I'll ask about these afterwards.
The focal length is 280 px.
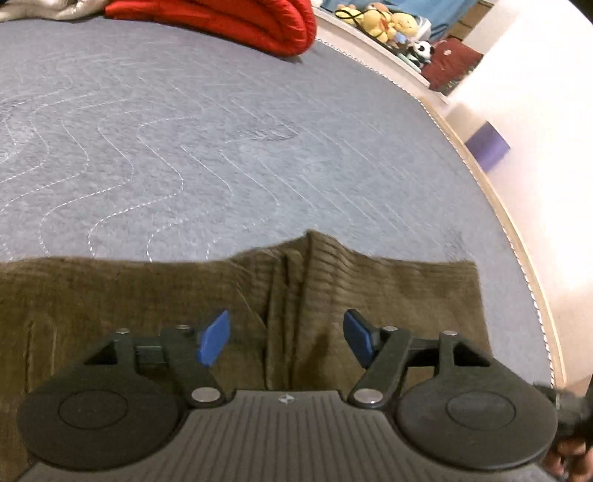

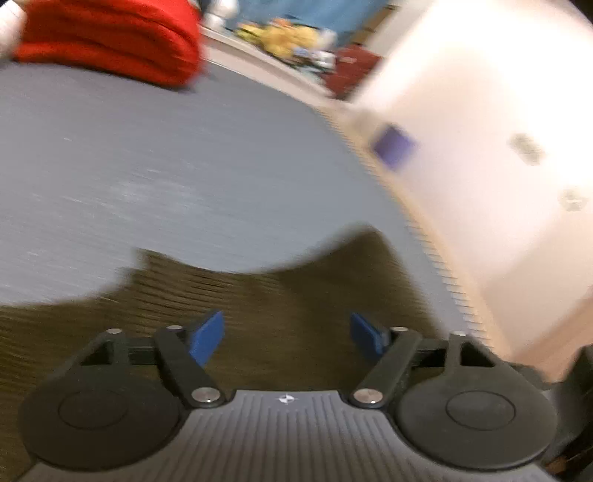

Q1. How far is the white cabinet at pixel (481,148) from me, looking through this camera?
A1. Roughly 112.8 cm

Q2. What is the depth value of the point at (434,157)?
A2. Roughly 133.5 cm

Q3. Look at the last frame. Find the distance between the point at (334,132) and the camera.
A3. Roughly 129.4 cm

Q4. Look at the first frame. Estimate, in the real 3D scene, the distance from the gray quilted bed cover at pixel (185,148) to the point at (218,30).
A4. Roughly 53.4 cm

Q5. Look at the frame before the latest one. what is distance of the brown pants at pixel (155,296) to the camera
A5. Roughly 16.5 cm

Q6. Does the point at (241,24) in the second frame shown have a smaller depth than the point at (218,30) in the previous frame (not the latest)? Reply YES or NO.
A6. NO

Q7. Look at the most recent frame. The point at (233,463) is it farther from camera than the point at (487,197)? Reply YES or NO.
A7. NO

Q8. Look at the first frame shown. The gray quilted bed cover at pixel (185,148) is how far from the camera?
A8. Roughly 29.2 cm

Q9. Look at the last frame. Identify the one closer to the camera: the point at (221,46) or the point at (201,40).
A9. The point at (201,40)

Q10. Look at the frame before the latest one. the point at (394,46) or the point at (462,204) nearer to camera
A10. The point at (462,204)

